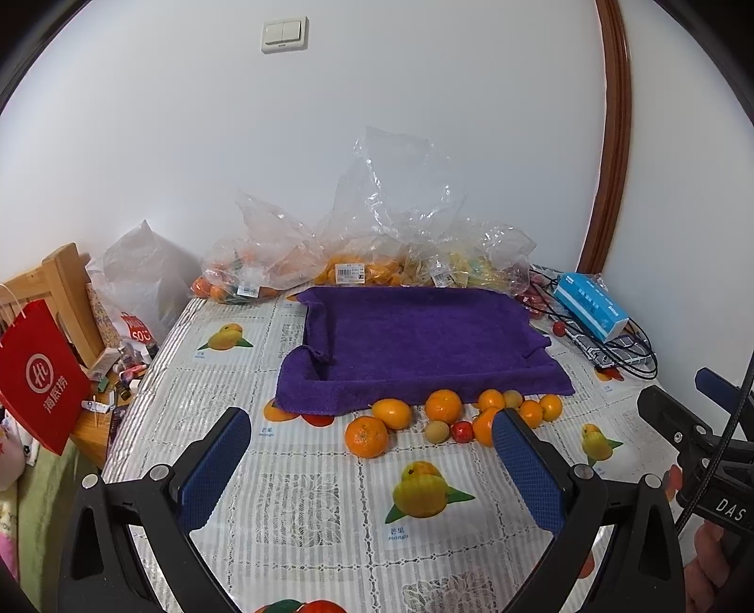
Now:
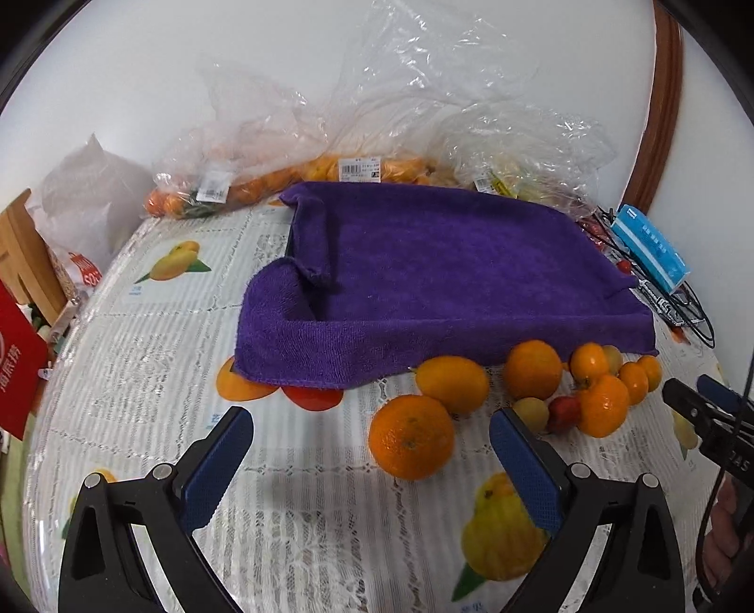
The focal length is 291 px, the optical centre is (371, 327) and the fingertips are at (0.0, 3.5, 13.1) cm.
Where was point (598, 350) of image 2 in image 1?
[496, 394]
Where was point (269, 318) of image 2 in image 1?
[295, 378]
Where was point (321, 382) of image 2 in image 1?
[322, 411]
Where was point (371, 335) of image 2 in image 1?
[348, 387]
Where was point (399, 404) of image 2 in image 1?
[358, 419]
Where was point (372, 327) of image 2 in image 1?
[349, 384]
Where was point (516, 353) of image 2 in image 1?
[431, 397]
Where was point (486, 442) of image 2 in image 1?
[412, 445]
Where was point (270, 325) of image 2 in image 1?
[296, 382]
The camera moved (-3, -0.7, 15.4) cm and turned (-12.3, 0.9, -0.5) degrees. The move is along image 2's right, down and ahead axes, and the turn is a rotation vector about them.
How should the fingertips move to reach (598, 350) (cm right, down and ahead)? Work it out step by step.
Same point in image 1: (496, 394)
Lens distortion: too large to triangulate
Depth ≈ 16.6 cm
Right of the camera ≈ 16.8 cm
Down from the camera ≈ 1.7 cm
Offset = (right, down, depth) − fingertips = (16.8, 1.7, 16.6) − (0.0, 3.5, 13.1) = (16.8, -1.8, 3.5) cm
If I closed now, would that point be between the fingertips? no
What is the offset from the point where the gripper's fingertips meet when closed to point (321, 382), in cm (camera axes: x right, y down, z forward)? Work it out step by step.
Same point in image 1: (322, 411)
Lens distortion: too large to triangulate
Depth ≈ 16.0 cm
Right of the camera = (x − centre x) × depth ÷ focal length = (321 − 371) × 16.0 ÷ 291 = -2.7 cm
Down from the camera = (y − centre y) × depth ÷ focal length = (382 − 327) × 16.0 ÷ 291 = 3.0 cm
Offset = (right, down, depth) − fingertips = (-2.7, 3.0, 16.0) − (0.0, 3.5, 13.1) = (-2.7, -0.5, 2.9) cm
If I closed now, would that point be between the fingertips? no
